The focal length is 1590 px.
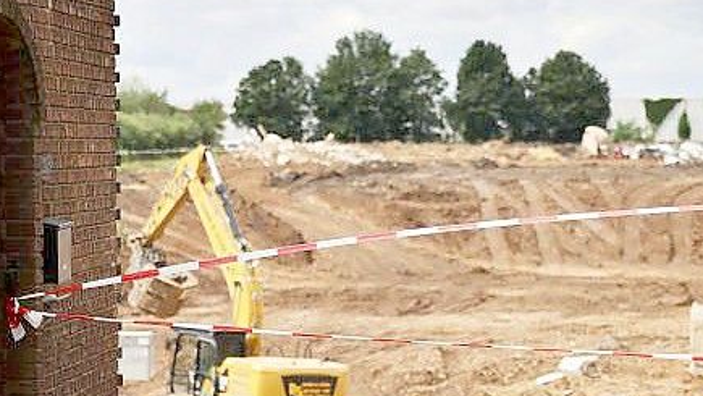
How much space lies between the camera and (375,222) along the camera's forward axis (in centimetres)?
4040

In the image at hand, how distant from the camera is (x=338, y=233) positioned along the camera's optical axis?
38908mm

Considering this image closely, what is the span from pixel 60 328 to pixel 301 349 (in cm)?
1642

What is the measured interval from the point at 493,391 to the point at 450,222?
17210 mm

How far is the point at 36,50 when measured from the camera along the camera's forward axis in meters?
9.67

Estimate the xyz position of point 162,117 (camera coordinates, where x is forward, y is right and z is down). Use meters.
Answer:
(63.36, -7.48, -3.20)

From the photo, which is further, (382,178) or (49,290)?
(382,178)

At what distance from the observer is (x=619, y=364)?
24.7 m

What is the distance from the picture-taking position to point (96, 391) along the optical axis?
35.4 ft

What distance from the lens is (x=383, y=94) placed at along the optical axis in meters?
64.7

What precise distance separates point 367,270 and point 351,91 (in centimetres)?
2950

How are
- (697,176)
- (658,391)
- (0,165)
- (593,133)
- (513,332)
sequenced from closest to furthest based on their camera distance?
(0,165) → (658,391) → (513,332) → (697,176) → (593,133)

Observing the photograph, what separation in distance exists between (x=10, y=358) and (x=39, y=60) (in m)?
1.80

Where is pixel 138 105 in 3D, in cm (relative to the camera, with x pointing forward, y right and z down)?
(6665, -887, -384)

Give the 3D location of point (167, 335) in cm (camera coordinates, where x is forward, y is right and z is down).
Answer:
(2711, -311, 232)

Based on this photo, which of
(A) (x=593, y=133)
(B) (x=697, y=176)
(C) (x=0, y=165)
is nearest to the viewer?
(C) (x=0, y=165)

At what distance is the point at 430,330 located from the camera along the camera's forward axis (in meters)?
29.3

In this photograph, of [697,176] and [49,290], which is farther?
[697,176]

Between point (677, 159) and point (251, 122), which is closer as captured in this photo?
point (677, 159)

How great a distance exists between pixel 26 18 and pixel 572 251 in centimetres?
2853

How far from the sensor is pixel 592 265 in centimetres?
3628

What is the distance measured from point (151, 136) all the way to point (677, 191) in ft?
74.5

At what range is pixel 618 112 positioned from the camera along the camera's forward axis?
233 ft
